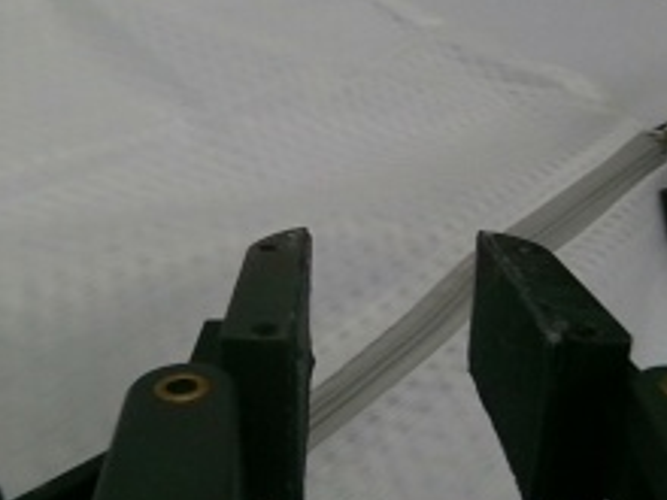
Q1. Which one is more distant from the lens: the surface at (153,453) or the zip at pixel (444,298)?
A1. The zip at pixel (444,298)

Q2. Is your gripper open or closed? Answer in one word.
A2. Open

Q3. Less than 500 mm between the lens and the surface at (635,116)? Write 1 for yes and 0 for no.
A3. 1

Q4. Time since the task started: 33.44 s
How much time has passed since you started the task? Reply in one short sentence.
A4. 33.44 s have passed since I started the task.

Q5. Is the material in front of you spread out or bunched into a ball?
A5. Spread out

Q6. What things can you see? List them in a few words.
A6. White mesh fabric, grey zip-like strip, dark gripper jaws

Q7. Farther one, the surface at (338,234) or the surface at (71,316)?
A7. The surface at (338,234)

